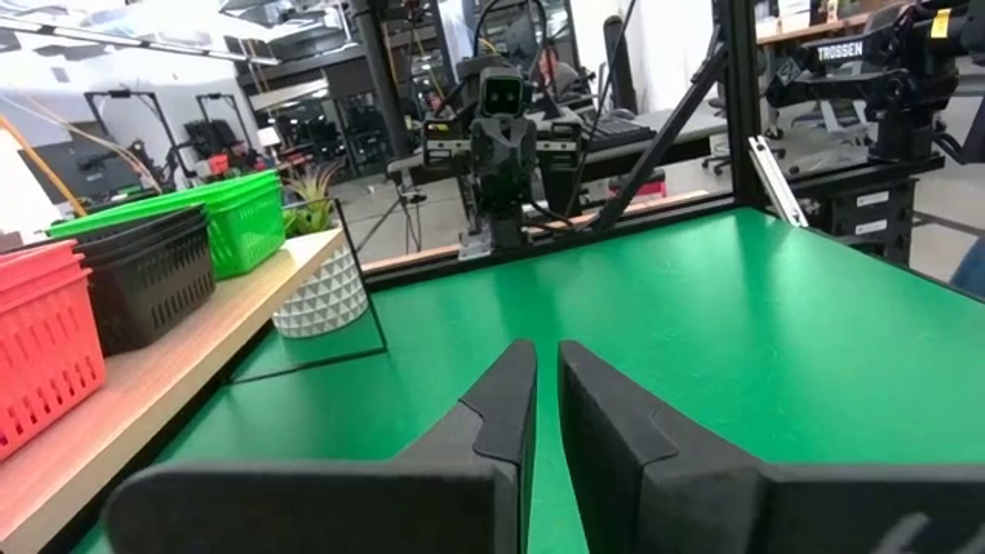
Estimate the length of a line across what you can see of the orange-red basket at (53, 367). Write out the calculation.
Real size ~ 7.9 cm
Opposite edges: (53, 245), (53, 420)
Size in the image = 420 - 245 = 175 px
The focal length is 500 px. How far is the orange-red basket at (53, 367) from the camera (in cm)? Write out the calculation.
Depth = focal length * real size / size in the image = 500 * 7.9 / 175 = 22.6 cm
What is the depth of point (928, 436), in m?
0.287
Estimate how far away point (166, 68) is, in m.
4.110
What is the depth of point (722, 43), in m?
0.688
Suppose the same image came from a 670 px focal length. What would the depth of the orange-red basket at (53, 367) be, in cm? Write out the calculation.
Depth = focal length * real size / size in the image = 670 * 7.9 / 175 = 30.2 cm
